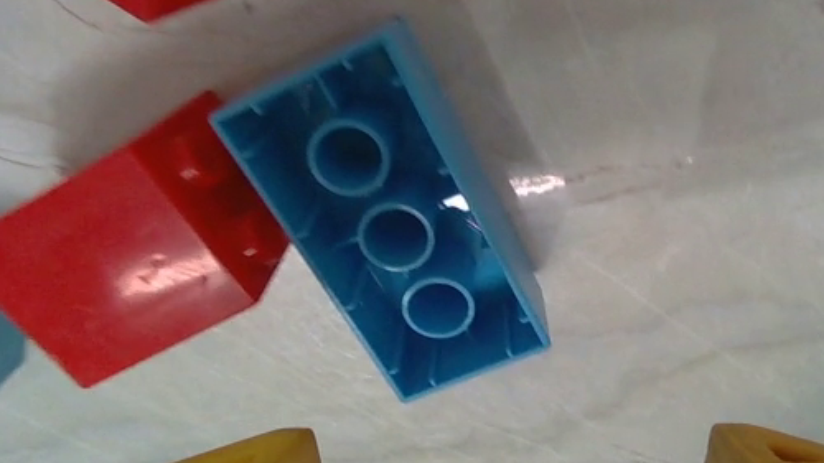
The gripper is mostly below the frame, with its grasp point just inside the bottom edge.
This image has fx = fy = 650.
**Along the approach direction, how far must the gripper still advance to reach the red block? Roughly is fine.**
20 mm

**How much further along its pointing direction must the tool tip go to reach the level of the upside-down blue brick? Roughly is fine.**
33 mm

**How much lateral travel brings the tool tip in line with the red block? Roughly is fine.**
left: 60 mm

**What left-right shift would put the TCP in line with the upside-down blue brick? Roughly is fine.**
left: 22 mm

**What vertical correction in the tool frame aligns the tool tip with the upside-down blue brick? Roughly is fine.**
up: 20 mm

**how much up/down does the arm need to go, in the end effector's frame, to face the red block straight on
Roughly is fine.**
up: 25 mm

